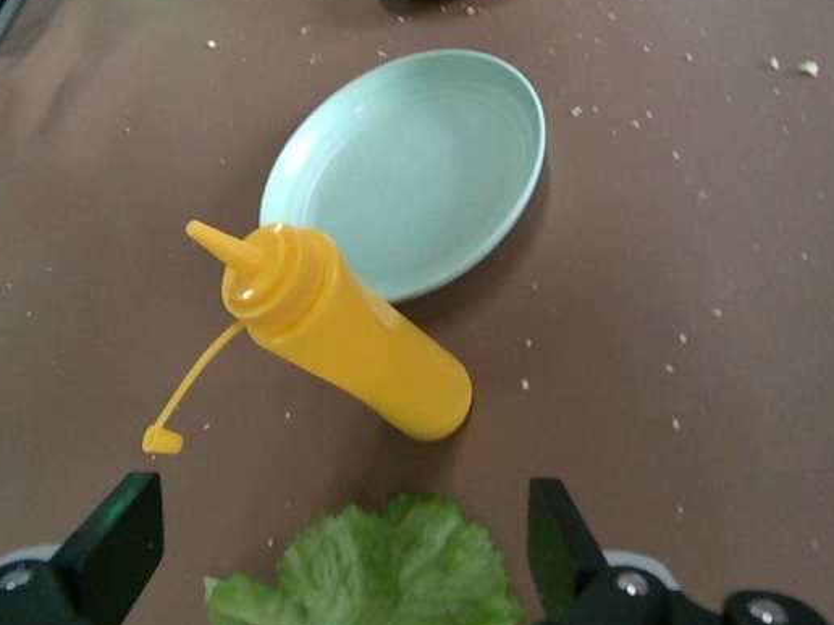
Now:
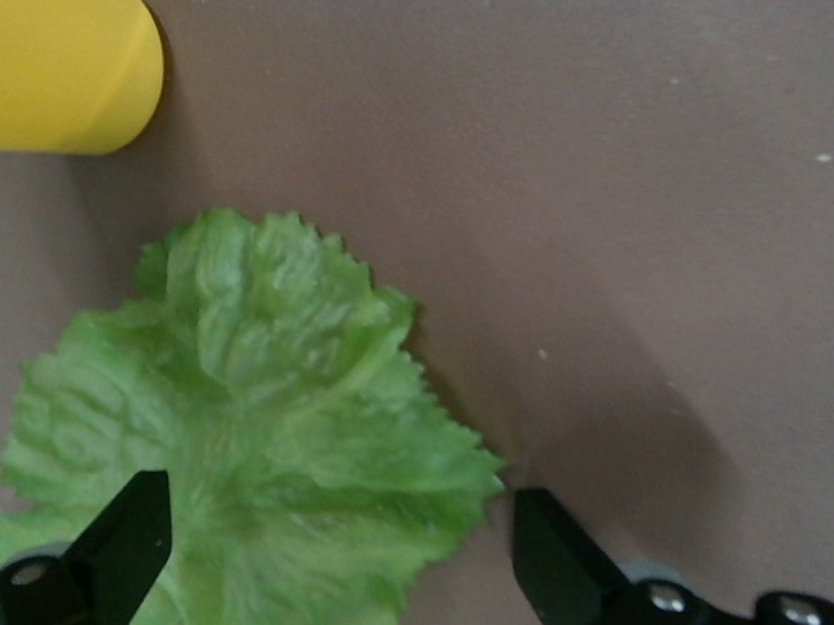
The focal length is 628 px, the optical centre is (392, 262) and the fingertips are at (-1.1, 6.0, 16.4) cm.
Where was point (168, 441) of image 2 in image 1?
[355, 600]
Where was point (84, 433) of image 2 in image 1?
[326, 568]
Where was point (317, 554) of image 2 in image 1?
out of view
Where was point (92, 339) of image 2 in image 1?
[350, 522]
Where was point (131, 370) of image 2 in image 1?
[357, 550]
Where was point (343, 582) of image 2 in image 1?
out of view
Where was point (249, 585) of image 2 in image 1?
out of view
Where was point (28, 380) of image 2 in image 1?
[318, 523]
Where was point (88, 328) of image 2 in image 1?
[352, 515]
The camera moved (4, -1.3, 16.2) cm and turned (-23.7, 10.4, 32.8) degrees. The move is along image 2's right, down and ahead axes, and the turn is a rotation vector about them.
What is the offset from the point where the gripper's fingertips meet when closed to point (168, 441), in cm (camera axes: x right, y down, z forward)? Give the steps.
In image 1: (355, 600)
Lens distortion: small
Corrected for the turn = (355, 600) rotated by (23.7, -10.4, -32.8) degrees = (355, 326)
Parallax in x = 355 - 168 = 187 px
Pixels from centre = 355 - 392 = -37 px
Depth = (focal length * move right - pixels from centre * move ahead) / parallax = (628 * 4 - (-37) * 16.2) / 187 = (2512 - (-599.4)) / 187 = 3111.4 / 187 = 16.6 cm
Right of the camera = (x - centre x) * depth / focal length = (168 - 392) * 16.6 / 628 = -5.9 cm
Down from the camera = (y - centre y) * depth / focal length = (441 - 262) * 16.6 / 628 = 4.7 cm
From the fingertips = (right, down, depth) - fingertips = (-5.9, 4.7, 16.6) - (-1.1, 6.0, 16.4) = (-4.8, -1.3, 0.2) cm
Between the fingers? maybe
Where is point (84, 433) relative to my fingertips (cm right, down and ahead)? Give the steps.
In image 1: (326, 568)
Lens distortion: small
Corrected for the turn = (326, 568) rotated by (23.7, -10.4, -32.8) degrees = (319, 320)
Parallax in x = 319 - 84 = 235 px
Pixels from centre = 319 - 392 = -73 px
Depth = (focal length * move right - pixels from centre * move ahead) / parallax = (628 * 4 - (-73) * 16.2) / 235 = (2512 - (-1182.6)) / 235 = 3694.6 / 235 = 15.7 cm
Right of the camera = (x - centre x) * depth / focal length = (84 - 392) * 15.7 / 628 = -7.7 cm
Down from the camera = (y - centre y) * depth / focal length = (433 - 262) * 15.7 / 628 = 4.3 cm
From the fingertips = (right, down, depth) - fingertips = (-7.7, 4.3, 15.7) - (-1.1, 6.0, 16.4) = (-6.6, -1.7, -0.7) cm
Between the fingers? no
